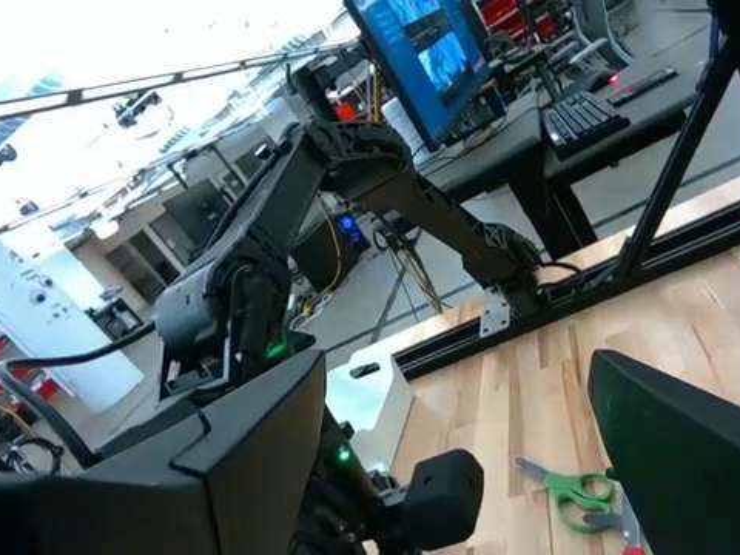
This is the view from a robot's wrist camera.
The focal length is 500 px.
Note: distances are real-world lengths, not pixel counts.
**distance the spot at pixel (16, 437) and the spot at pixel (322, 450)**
3.46 m.

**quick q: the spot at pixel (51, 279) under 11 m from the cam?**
Yes.

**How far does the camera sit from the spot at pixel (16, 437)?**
3.02 m.

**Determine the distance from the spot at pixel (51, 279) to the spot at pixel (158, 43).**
2.54 m.

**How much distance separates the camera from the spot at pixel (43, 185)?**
5.10 m.

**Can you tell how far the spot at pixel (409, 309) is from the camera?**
3.51 m.

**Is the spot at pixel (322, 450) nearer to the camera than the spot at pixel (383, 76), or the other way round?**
The spot at pixel (322, 450).

